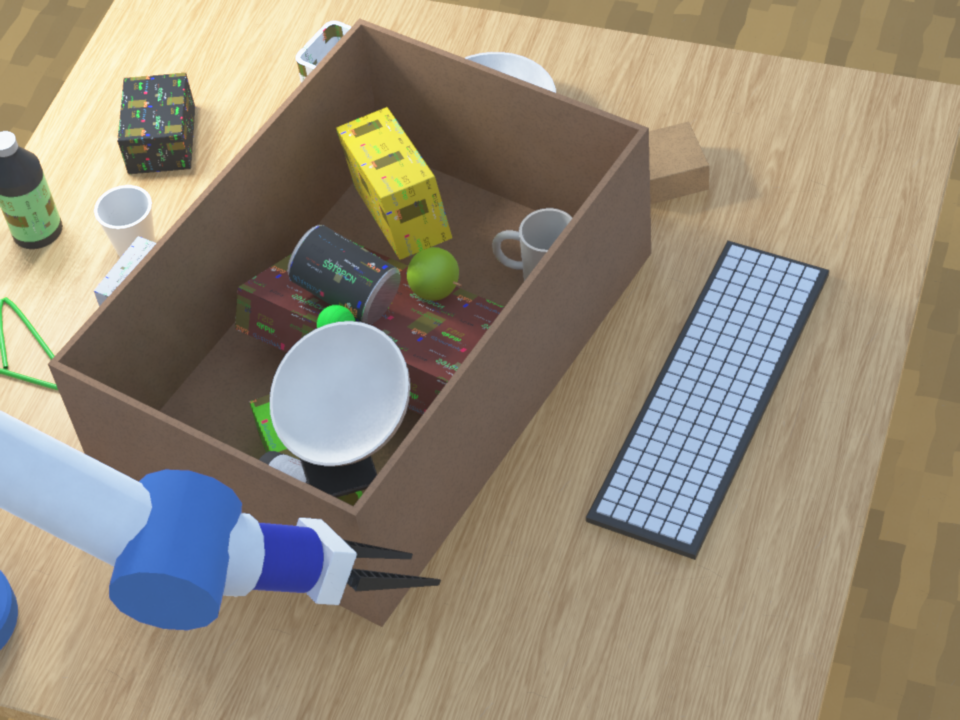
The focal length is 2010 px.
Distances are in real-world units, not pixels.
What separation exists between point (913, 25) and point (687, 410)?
5.299 ft

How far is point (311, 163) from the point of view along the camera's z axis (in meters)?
2.458

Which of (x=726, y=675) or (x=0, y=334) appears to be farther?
(x=0, y=334)

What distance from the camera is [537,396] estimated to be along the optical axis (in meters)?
2.311

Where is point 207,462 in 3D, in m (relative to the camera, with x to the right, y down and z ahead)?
(-0.285, 0.107, 2.104)

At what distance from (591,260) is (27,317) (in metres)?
0.713

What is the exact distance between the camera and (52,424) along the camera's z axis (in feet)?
7.794

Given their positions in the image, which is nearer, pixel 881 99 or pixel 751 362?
pixel 751 362

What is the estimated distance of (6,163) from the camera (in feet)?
8.029

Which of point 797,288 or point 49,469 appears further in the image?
point 797,288

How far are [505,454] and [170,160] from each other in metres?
0.640

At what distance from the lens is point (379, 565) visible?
2099 mm

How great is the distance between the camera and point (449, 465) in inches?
85.03

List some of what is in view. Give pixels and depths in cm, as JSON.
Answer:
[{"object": "keyboard", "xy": [708, 400], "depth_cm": 229.9}]

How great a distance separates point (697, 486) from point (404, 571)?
1.115 ft

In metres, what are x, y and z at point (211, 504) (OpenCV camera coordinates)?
(-0.243, 0.131, 1.819)

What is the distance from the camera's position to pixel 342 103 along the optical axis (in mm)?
2467

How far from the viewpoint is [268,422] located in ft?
7.428
